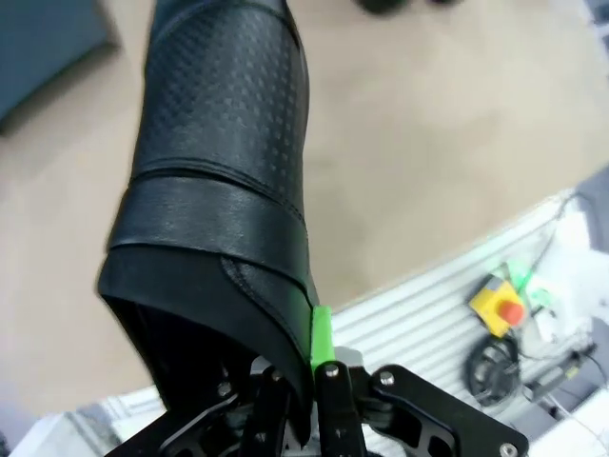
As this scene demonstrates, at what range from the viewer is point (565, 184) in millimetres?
422

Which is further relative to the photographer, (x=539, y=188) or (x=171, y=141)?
(x=539, y=188)

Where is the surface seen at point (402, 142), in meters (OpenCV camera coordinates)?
(0.113, -0.108, 0.386)

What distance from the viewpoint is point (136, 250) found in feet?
0.29

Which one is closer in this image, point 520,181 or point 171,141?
point 171,141

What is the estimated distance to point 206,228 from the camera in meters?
0.09

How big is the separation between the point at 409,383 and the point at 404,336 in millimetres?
515

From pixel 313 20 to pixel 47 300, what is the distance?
1.612ft

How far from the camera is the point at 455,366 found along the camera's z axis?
1.951 ft

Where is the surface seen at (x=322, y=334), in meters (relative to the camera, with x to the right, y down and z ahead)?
(0.006, 0.036, 0.122)

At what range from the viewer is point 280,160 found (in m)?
0.12

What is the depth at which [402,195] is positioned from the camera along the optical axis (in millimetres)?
395

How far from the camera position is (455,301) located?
573mm

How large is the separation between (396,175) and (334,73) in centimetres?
13.9

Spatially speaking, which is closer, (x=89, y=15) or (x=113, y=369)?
(x=89, y=15)

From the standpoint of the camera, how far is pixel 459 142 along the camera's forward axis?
1.291 ft

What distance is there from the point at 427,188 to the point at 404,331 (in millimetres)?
285
